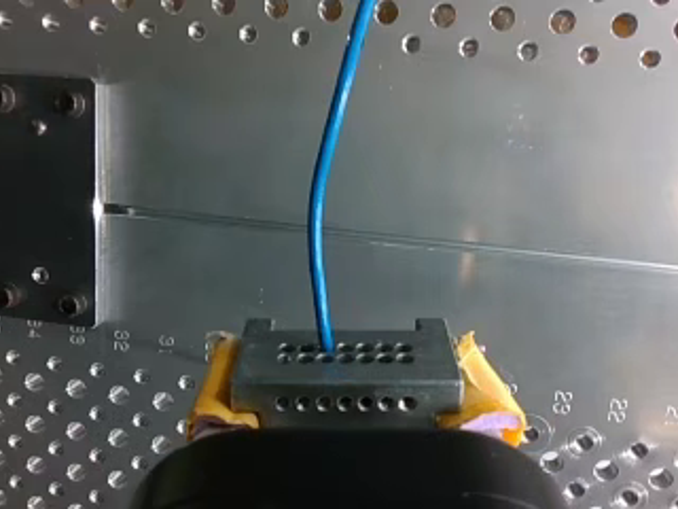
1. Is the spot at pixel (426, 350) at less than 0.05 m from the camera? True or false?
false
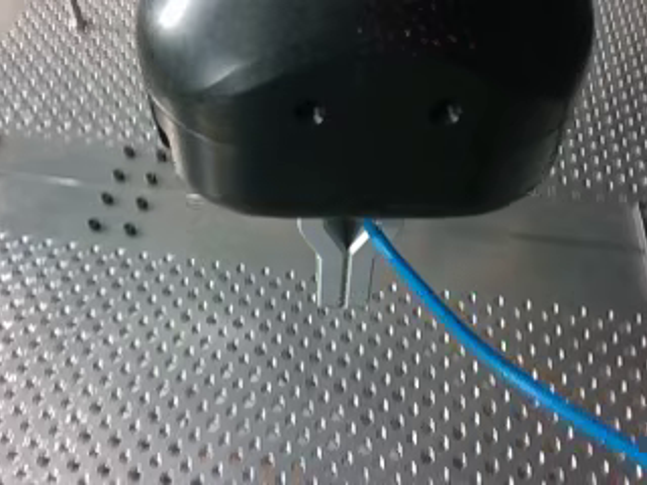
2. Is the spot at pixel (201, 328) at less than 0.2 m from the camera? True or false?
false
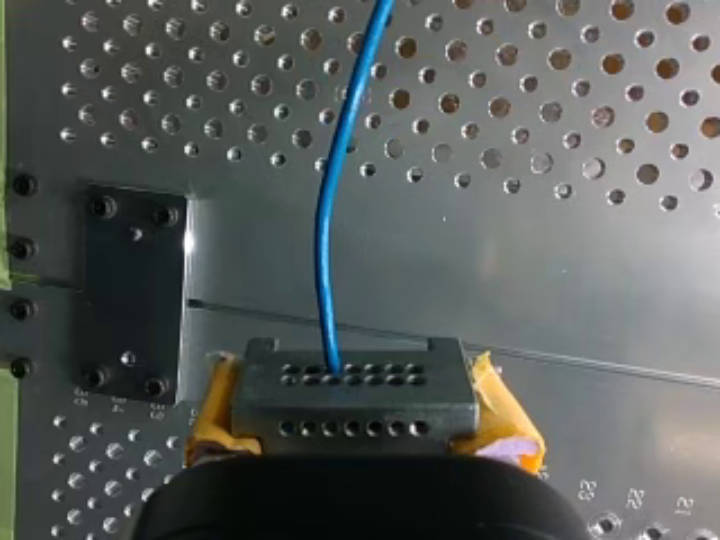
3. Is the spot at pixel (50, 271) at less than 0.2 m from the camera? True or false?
false
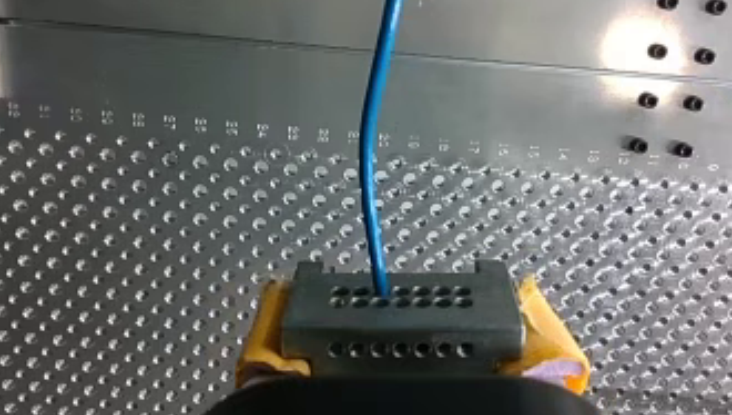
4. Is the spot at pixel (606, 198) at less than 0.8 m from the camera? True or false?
true
